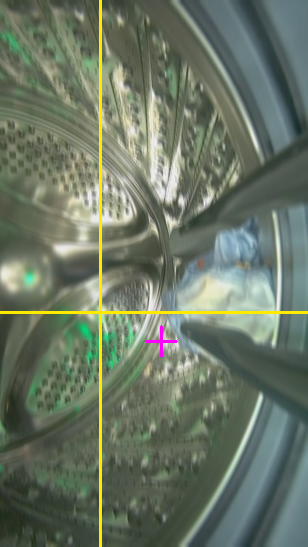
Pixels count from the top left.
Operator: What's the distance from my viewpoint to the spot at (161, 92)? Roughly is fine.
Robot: about 245 mm
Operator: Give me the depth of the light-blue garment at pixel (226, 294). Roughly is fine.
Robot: about 173 mm
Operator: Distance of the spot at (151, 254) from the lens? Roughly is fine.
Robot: about 418 mm
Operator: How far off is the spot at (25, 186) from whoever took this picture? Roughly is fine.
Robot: about 298 mm
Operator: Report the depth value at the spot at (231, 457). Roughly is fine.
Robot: about 133 mm
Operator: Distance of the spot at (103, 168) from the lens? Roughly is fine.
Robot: about 366 mm
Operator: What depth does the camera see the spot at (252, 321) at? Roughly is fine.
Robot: about 157 mm
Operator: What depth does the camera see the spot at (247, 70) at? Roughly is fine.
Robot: about 115 mm
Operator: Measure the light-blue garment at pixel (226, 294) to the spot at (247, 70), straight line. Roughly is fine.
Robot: about 147 mm
